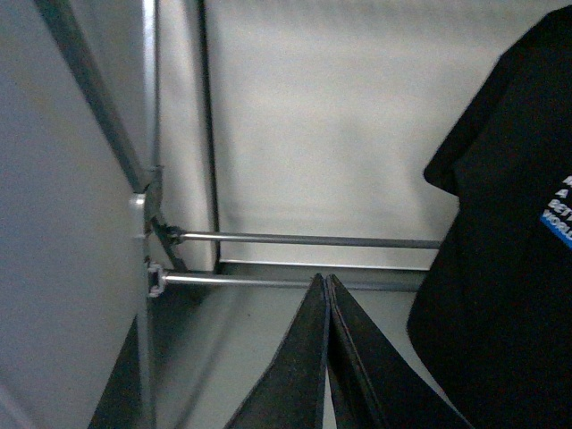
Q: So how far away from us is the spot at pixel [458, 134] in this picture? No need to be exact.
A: 68cm
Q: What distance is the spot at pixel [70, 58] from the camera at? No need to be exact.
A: 49cm
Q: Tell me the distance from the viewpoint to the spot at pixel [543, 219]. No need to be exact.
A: 51cm
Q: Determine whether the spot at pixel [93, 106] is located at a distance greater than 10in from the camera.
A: Yes
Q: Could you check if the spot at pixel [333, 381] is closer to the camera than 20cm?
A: Yes
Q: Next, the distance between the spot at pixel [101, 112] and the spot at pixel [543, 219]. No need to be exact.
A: 70cm
